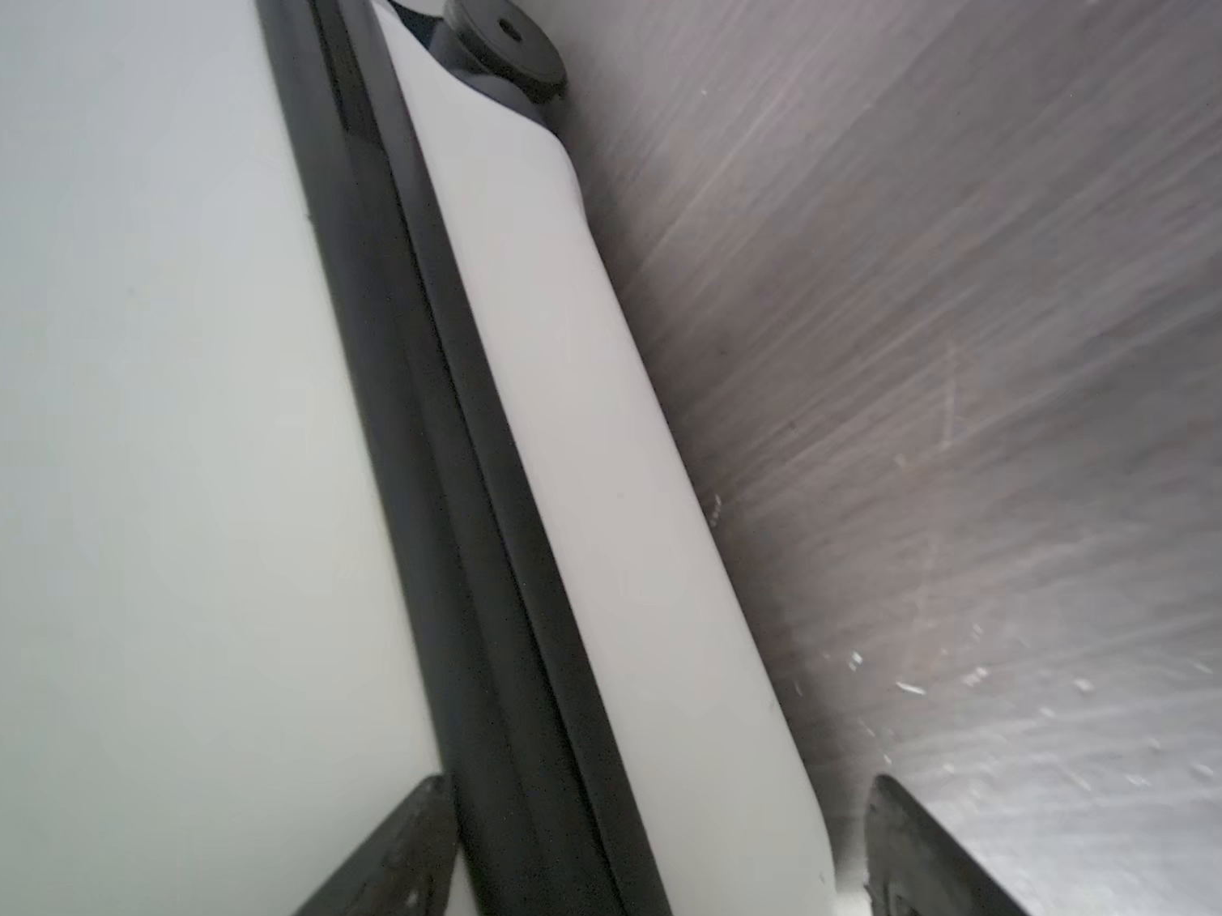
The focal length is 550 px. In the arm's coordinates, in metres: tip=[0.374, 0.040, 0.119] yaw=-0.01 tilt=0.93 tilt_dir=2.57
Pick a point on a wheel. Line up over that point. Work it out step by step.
Wheel: at (497, 31)
Going straight down, the gripper lands at: (915, 663)
Offset right in the image ≈ -0.166 m
Offset up in the image ≈ 0.241 m
Image right, in the arm's axes = (cos(yaw), sin(yaw)) = (cos(-0.01), sin(-0.01)) = (1.000, -0.010)
Image up, in the arm's axes = (-sin(yaw), cos(yaw)) = (0.010, 1.000)
Move = offset right × image right + offset up × image up = -0.166 × (1.000, -0.010) + 0.241 × (0.010, 1.000) = (-0.164, 0.243) m
New position = tip + move = (0.374, 0.040) + (-0.164, 0.243) = (0.210, 0.283) m
Distance to move = √((-0.164)² + 0.243²) = 0.293 m
Lined up already (within 0.02 m)? 0.293 ≥ 0.02, so no
